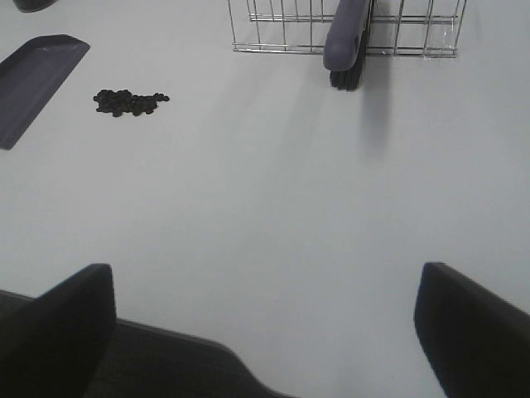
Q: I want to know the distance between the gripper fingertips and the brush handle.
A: About 28.3 centimeters.
